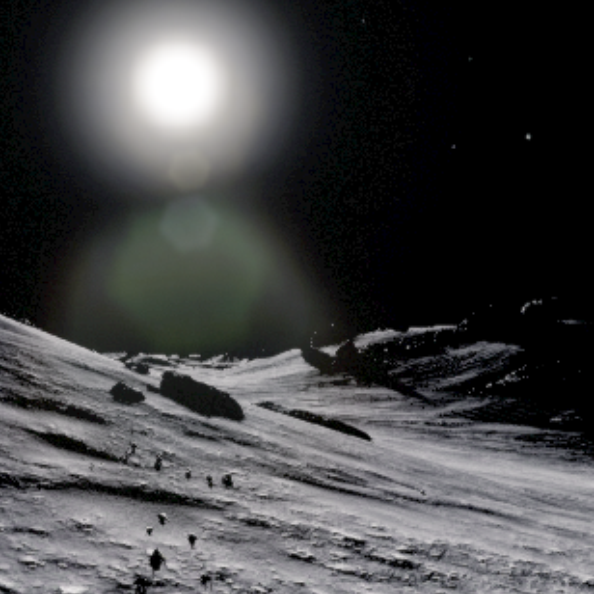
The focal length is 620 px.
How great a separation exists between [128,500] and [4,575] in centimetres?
133

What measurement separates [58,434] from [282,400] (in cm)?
3937

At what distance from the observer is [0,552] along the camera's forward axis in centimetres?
241

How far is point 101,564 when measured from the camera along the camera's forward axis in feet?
8.35

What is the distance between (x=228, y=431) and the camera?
731 centimetres

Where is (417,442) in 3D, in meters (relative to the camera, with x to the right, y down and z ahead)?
(4.54, 5.75, 27.93)

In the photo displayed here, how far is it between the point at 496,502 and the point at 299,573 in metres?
6.22

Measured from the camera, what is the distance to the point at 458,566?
155 inches

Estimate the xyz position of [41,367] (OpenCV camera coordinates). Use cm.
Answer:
(-314, 87, 732)

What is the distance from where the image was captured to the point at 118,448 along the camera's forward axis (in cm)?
498

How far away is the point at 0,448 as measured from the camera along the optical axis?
13.2ft

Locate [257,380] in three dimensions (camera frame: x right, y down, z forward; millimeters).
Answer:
(-4258, 7595, 59684)

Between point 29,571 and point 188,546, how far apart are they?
841 millimetres

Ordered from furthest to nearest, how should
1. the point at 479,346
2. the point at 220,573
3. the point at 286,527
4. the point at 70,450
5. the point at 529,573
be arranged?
1. the point at 479,346
2. the point at 70,450
3. the point at 529,573
4. the point at 286,527
5. the point at 220,573

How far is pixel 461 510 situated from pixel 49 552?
4771 millimetres

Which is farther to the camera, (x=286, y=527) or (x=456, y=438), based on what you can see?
(x=456, y=438)

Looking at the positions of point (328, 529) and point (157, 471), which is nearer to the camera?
point (328, 529)

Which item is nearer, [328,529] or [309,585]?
[309,585]

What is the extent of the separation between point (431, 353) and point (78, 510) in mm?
56860

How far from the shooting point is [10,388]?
5.71m

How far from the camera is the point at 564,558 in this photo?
16.6 ft

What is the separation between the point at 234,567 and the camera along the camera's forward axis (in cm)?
287

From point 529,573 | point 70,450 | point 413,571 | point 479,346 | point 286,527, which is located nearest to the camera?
point 413,571
